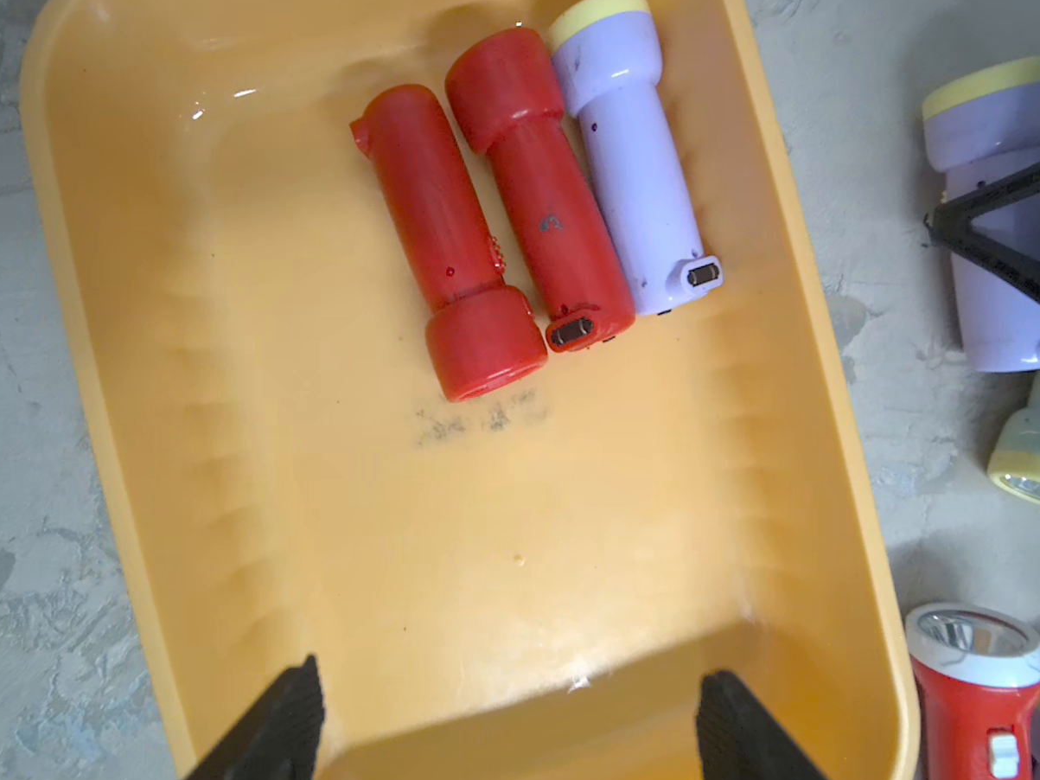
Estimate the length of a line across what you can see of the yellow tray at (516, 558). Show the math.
Real size ≈ 25.2 cm
Opposite edges: (105, 493), (828, 322)
Size in the image = sqrt((828 - 105)^2 + (493 - 322)^2) = 743 px
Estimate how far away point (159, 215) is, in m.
0.25
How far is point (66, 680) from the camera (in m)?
0.26
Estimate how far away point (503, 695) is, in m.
0.26
